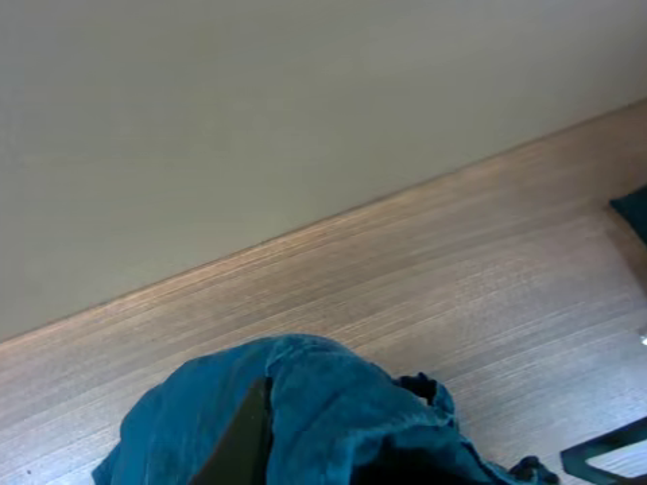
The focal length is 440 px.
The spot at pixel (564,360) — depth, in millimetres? 463
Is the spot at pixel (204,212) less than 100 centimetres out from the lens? Yep
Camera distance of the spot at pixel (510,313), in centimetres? 49.1
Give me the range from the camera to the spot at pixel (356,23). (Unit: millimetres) 344
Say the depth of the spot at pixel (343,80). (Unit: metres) 0.387
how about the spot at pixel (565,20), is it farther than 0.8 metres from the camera Nope
